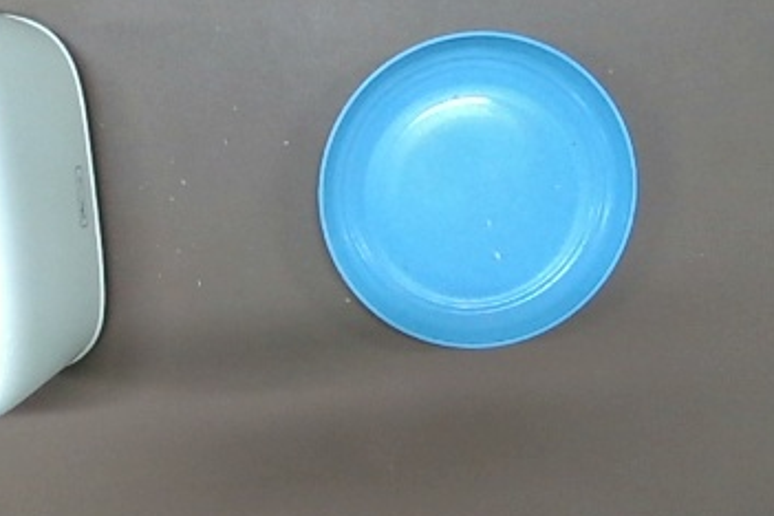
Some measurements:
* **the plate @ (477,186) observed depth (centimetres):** 54.9
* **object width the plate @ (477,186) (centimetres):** 19.8
